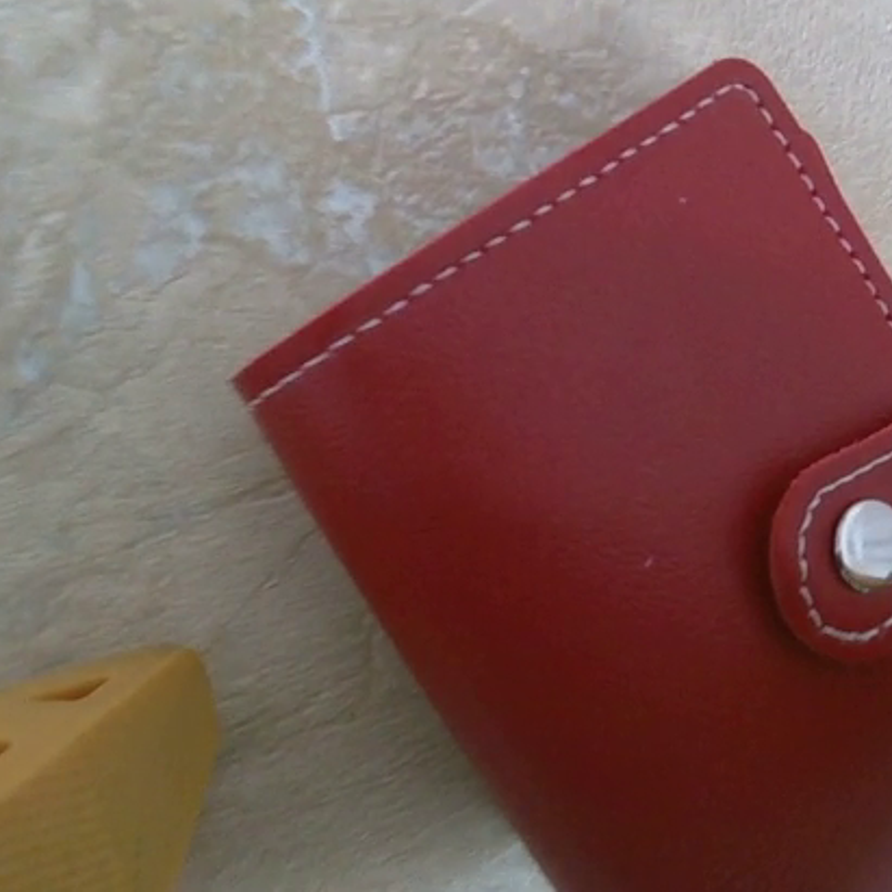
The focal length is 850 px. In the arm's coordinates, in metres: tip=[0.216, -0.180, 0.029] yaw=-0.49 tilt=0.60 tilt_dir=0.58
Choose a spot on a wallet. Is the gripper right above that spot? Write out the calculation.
Wallet: at (604, 504)
Where the gripper would land: (580, 674)
Error right in the image ≈ 0.000 m
Error up in the image ≈ 0.019 m
Image right, in the arm's axes = (cos(yaw), sin(yaw)) = (cos(-0.49), sin(-0.49)) = (0.882, -0.471)
Image up, in the arm's axes = (-sin(yaw), cos(yaw)) = (0.471, 0.882)
Move = error right × image right + error up × image up = 0.000 × (0.882, -0.471) + 0.019 × (0.471, 0.882) = (0.009, 0.017) m
Goal = tip + move = (0.216, -0.180) + (0.009, 0.017) = (0.225, -0.163) m
Length of the move = √(0.009² + 0.017²) = 0.019 m
Lined up (within 0.02 m)? 0.019 < 0.02, so yes
